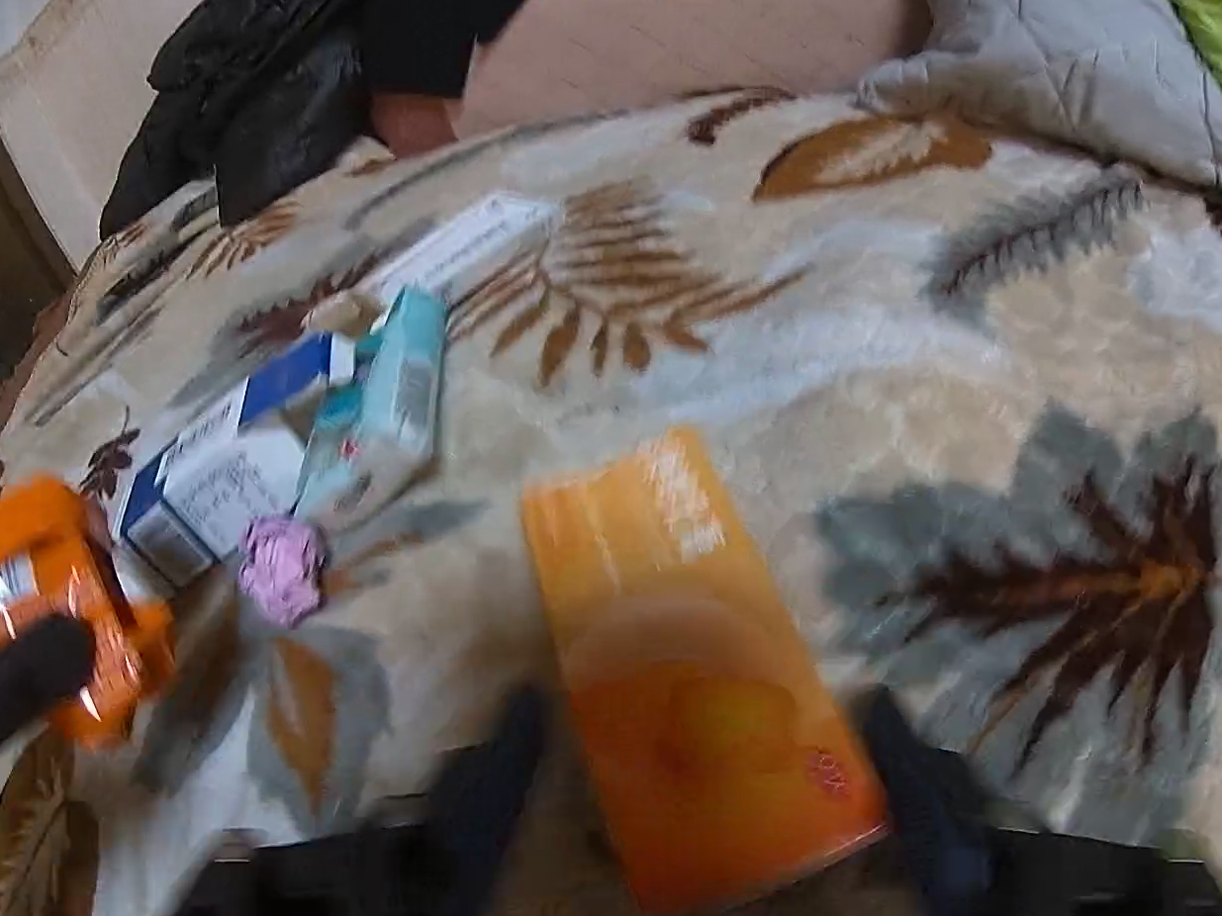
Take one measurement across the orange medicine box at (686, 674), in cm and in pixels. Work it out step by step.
Real size ≈ 4.5 cm
Edge pixels: (574, 720), (797, 629)
Apparent size = √((797 − 574)² + (720 − 629)²) = 241 px
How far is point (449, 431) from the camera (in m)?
0.181
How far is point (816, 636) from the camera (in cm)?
13.4
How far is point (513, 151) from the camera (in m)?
0.328
